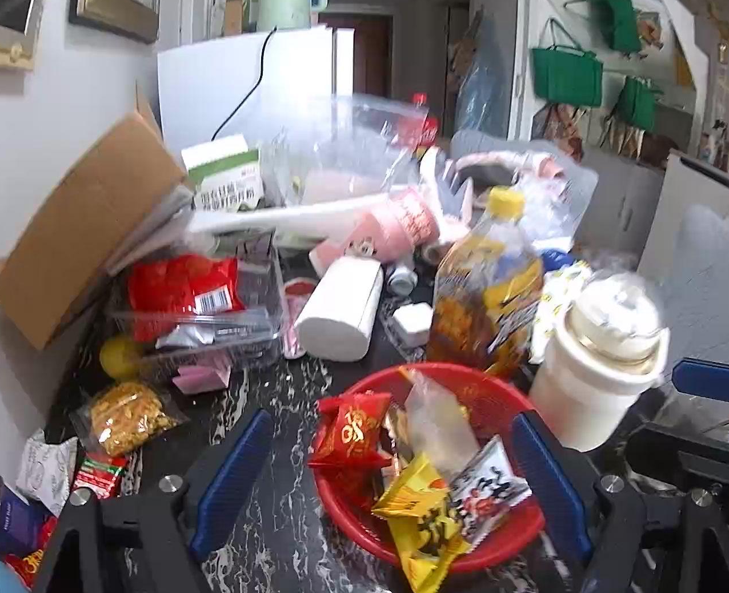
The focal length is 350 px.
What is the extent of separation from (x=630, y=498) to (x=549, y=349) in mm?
222

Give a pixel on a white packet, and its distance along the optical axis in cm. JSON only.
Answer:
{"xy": [489, 492], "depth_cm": 19.0}

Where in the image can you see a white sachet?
(44,467)

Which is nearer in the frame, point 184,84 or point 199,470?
point 199,470

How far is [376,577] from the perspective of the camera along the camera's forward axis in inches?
7.54

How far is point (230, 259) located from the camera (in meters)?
0.39

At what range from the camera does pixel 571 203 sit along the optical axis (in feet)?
1.58

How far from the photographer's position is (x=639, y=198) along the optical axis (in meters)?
1.43

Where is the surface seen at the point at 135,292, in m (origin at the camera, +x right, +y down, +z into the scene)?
(-0.257, -0.008, 0.333)

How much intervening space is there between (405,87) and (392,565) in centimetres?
364.4

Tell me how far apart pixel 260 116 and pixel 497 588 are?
0.96 meters

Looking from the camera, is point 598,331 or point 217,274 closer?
point 598,331

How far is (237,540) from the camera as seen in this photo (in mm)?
212

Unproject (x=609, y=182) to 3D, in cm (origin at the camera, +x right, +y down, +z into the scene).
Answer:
(142.9, -70.3, 163.2)

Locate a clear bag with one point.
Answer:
[436, 426]

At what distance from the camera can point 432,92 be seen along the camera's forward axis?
2674mm

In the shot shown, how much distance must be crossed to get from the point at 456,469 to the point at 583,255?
1.80 metres

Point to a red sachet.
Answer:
(99, 474)

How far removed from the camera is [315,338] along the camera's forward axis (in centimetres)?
37.2

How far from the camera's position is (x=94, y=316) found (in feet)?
1.54

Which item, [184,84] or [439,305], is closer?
[439,305]

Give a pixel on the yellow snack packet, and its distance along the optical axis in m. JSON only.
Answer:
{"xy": [425, 524], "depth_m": 0.145}

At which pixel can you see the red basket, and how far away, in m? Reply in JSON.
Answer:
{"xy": [480, 380], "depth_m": 0.282}
